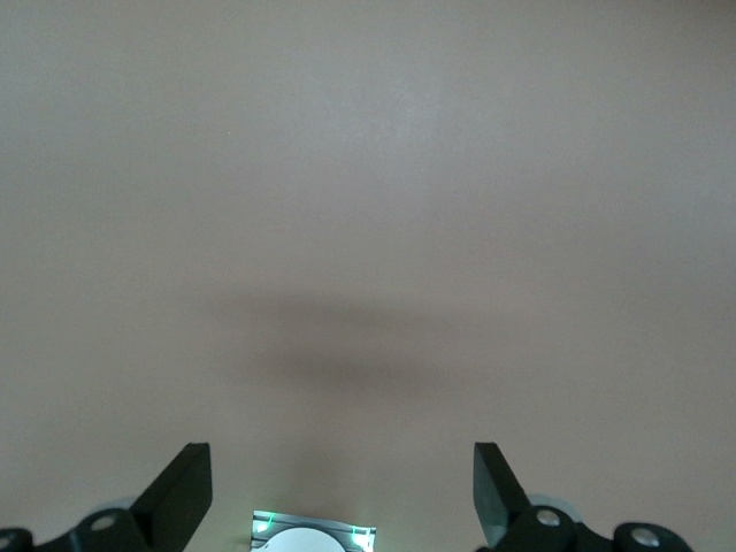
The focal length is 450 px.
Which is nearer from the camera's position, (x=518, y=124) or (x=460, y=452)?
(x=518, y=124)

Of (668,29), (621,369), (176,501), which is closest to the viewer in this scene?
(176,501)

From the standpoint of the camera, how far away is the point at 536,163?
1.929 feet

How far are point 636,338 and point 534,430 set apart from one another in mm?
198

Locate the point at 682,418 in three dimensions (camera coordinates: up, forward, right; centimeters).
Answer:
(-20.2, 65.2, 45.9)

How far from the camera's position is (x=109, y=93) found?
1.907ft

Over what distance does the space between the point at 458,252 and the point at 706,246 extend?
13.37 inches

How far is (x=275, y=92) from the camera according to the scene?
57.7 cm

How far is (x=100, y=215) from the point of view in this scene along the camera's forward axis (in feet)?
2.01

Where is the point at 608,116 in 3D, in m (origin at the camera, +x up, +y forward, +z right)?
(0.214, 0.575, 0.309)

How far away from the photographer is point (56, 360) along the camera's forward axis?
0.66m

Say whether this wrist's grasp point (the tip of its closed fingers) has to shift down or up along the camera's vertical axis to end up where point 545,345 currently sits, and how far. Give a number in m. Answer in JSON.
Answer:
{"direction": "down", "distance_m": 0.030}

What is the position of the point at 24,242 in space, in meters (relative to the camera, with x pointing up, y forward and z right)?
(0.055, 0.621, -0.488)

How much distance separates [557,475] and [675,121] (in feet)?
1.73

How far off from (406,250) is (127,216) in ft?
1.27

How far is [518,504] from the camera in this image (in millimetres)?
113

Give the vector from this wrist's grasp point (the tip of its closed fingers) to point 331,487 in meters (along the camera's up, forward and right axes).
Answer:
(-0.256, 0.521, -0.051)

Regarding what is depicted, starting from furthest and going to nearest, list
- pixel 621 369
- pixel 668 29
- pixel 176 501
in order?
pixel 621 369 > pixel 668 29 > pixel 176 501

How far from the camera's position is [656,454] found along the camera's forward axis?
664 mm

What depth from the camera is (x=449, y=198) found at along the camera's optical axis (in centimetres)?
59.9

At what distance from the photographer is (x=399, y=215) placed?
0.60 m

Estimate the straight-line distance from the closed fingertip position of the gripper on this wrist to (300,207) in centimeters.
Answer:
47.7

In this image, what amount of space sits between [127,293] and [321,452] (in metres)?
0.37

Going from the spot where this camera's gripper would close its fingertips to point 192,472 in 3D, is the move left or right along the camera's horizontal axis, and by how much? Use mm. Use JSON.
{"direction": "left", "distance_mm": 44}

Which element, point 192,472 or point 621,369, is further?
point 621,369

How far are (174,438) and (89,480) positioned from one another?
0.16 metres

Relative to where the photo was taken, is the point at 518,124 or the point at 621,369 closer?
the point at 518,124
